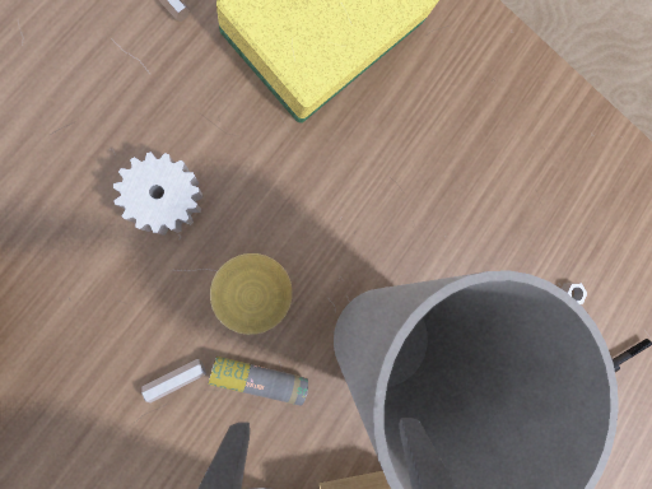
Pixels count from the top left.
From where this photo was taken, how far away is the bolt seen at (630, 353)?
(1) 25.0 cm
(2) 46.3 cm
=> 1
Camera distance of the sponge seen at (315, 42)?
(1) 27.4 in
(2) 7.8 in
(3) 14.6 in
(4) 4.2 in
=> 2
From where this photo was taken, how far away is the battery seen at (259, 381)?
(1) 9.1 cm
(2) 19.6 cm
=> 2
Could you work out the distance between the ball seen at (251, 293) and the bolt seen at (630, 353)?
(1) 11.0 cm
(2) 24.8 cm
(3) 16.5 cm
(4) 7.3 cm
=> 2
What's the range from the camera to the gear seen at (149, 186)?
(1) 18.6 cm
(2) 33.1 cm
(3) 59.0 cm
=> 1
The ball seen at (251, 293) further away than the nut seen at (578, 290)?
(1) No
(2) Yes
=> 1
